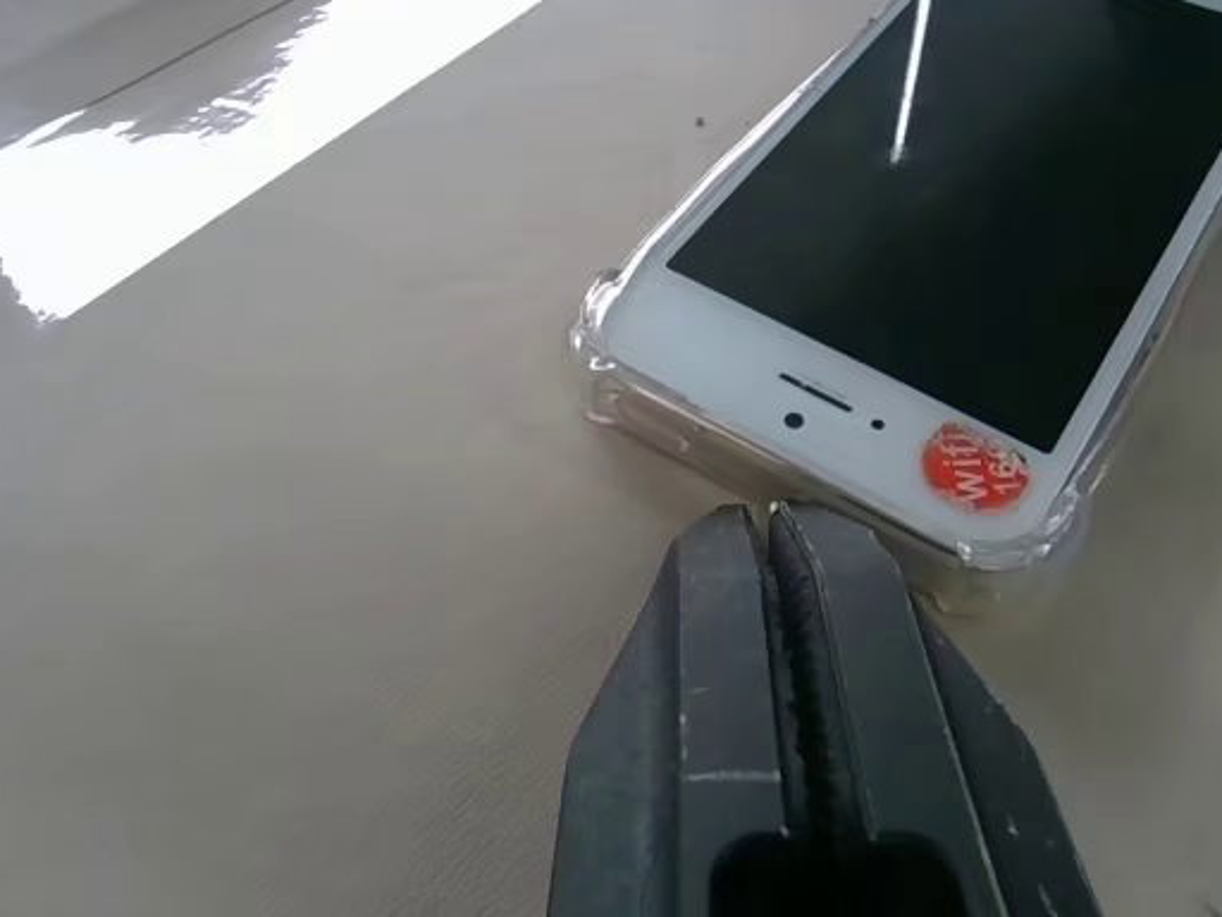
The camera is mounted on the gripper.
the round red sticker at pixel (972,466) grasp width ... 1.2 centimeters
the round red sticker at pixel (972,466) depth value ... 10.6 centimeters
